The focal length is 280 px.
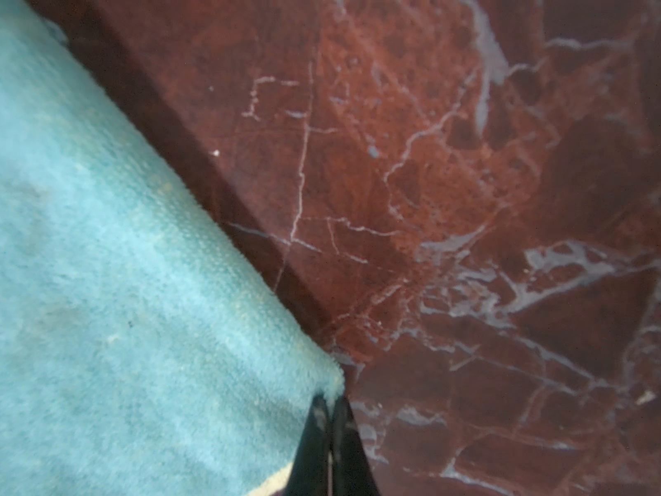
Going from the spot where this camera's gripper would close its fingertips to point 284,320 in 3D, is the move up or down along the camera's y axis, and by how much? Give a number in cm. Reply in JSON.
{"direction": "up", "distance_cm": 3.0}

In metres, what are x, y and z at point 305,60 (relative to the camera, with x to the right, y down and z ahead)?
(-0.007, -0.047, 0.075)

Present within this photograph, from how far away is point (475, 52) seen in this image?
0.249 feet

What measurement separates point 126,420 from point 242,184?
7.8 cm

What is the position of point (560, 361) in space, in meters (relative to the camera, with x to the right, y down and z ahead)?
(0.080, 0.037, 0.098)

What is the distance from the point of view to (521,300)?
3.64 inches

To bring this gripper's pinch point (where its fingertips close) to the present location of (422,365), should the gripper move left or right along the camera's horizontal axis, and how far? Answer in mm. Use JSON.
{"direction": "right", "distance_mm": 34}

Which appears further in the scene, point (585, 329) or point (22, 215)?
point (585, 329)

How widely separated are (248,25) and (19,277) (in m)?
0.088

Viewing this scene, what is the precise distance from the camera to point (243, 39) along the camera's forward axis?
74 mm

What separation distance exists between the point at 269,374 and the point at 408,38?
98 mm

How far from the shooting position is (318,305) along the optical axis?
0.297ft

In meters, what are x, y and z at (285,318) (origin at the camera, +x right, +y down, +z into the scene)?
(-0.014, 0.021, 0.087)

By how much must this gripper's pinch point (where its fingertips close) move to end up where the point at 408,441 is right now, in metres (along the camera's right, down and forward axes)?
(0.031, 0.016, 0.010)

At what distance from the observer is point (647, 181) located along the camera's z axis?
8.5 cm

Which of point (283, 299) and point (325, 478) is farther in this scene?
point (283, 299)

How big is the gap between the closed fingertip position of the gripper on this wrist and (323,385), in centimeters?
1.2

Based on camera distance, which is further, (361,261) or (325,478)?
(361,261)

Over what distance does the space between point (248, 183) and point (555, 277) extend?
0.100 metres

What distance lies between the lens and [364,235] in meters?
0.086

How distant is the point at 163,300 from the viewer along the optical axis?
0.257ft

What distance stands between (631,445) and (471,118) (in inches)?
5.14

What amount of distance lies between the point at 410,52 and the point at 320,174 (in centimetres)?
3.8

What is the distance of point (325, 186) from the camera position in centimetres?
8.2

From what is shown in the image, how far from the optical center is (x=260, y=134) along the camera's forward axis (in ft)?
0.258
